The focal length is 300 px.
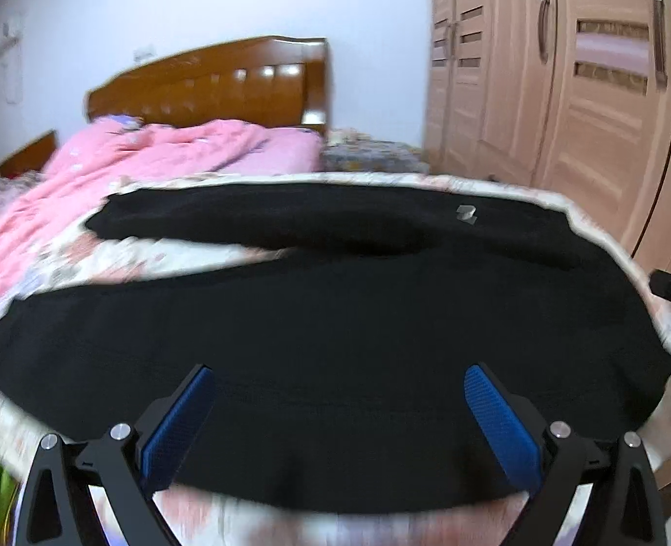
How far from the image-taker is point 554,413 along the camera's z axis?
0.568ft

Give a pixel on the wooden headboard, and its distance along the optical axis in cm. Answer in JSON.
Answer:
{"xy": [216, 78], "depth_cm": 139.6}

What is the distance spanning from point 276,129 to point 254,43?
2.012 ft

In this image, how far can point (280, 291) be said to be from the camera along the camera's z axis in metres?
0.293

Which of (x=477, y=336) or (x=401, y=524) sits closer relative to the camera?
(x=401, y=524)

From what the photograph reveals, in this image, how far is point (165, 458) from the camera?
6.5cm

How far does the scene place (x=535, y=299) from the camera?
0.270 metres

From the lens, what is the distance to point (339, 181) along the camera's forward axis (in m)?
0.537

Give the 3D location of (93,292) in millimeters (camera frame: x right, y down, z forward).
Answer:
(-313, 22, 297)

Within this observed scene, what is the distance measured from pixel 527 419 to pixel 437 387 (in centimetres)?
14.6

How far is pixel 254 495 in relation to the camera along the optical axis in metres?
0.153

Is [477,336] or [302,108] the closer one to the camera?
[477,336]

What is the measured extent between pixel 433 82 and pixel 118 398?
183.6 centimetres

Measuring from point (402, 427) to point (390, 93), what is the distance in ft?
6.043

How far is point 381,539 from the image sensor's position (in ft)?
0.432

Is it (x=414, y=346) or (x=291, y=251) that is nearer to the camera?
(x=414, y=346)

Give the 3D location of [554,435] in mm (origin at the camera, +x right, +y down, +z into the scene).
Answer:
(60, 44, 58)

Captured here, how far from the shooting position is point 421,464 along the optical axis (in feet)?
0.539
